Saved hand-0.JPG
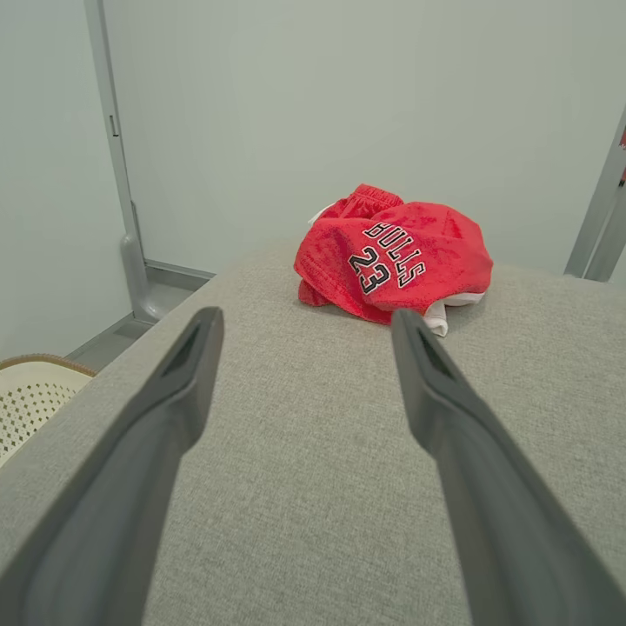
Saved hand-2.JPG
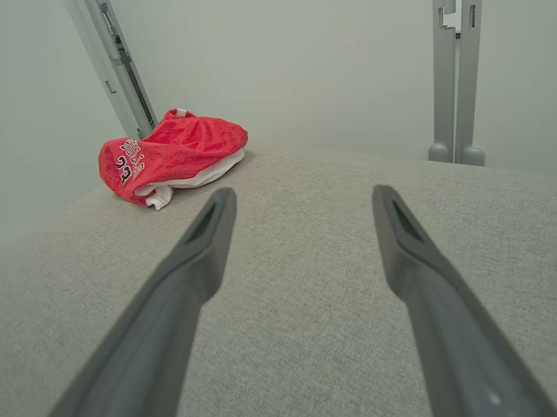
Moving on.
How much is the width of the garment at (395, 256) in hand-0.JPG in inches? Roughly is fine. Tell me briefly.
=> The physical width of the garment at (395, 256) in hand-0.JPG comes out to 7 inches.
